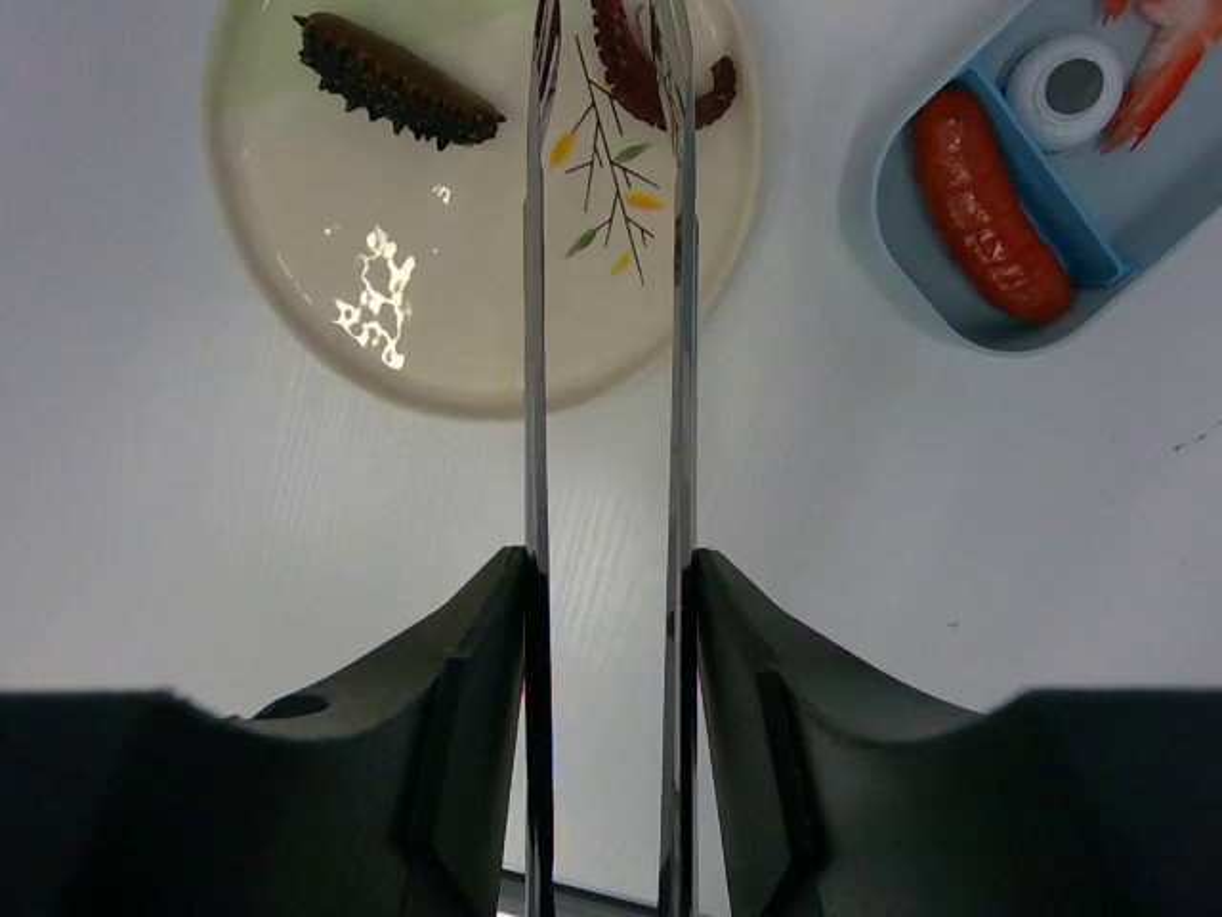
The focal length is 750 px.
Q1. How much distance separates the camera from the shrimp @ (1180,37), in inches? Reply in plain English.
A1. Looking through the camera, the shrimp @ (1180,37) is about 10.6 inches away.

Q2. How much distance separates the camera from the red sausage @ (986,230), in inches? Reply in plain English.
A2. Looking through the camera, the red sausage @ (986,230) is about 10.6 inches away.

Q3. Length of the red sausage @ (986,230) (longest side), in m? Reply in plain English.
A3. The longest visible dimension of the red sausage @ (986,230) is 0.089 metres.

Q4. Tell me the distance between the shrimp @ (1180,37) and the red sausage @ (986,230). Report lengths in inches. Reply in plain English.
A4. From the shrimp @ (1180,37) to the red sausage @ (986,230) it is 3.9 inches.

